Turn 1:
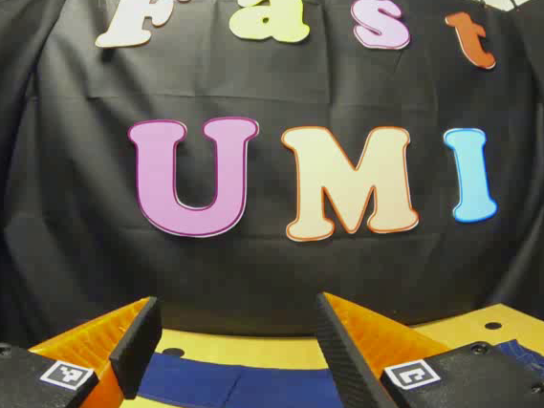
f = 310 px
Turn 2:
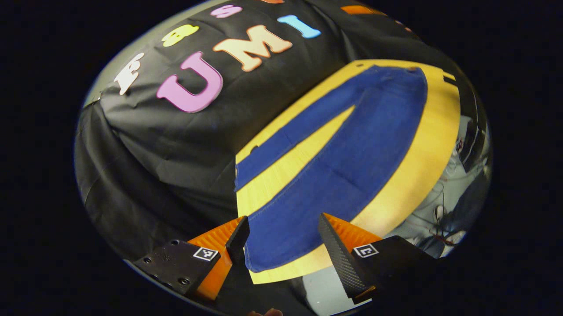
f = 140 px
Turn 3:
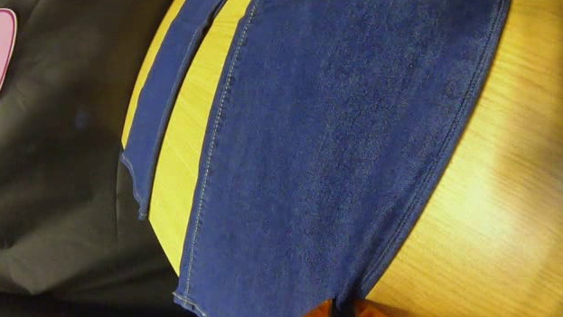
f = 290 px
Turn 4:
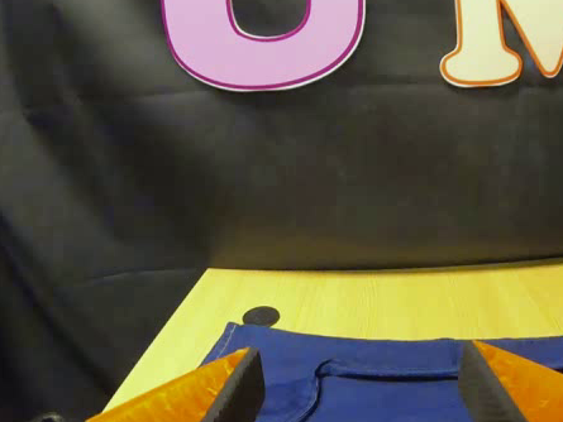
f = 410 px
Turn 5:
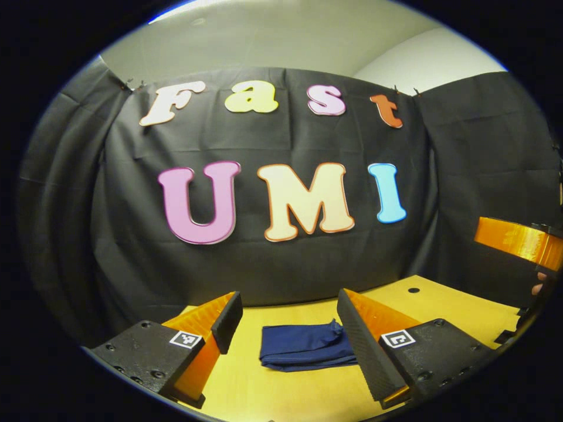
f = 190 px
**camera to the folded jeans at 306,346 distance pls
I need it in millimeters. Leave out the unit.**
398

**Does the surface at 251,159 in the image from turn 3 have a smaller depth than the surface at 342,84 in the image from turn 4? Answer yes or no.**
yes

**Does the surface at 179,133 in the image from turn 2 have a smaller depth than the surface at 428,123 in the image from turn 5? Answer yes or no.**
yes

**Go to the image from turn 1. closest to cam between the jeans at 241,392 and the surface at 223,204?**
jeans at 241,392

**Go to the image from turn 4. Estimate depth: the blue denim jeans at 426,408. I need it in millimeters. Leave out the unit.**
351

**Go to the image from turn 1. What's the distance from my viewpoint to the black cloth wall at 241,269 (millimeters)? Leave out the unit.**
733

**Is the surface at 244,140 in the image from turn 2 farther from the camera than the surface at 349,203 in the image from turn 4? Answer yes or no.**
yes

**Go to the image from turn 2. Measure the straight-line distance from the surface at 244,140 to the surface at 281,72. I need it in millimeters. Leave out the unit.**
485

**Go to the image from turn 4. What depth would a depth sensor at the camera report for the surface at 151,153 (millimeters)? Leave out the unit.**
594

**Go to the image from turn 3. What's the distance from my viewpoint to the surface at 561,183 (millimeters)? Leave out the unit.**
66

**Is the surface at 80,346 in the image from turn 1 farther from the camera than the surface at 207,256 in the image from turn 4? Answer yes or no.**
no

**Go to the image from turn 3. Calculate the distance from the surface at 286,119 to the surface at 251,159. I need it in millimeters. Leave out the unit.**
43

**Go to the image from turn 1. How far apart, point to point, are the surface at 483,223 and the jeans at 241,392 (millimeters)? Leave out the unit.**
811

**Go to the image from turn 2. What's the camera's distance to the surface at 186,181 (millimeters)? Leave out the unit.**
713

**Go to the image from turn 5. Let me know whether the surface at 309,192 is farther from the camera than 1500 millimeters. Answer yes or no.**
no

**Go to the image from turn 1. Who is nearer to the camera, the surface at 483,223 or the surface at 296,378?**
surface at 296,378

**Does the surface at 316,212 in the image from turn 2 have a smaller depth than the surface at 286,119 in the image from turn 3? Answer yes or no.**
no

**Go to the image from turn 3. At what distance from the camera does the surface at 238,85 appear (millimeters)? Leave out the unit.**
220

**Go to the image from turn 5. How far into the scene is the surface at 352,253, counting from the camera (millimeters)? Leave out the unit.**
689

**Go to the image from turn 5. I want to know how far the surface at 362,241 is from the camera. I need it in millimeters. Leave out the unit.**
693

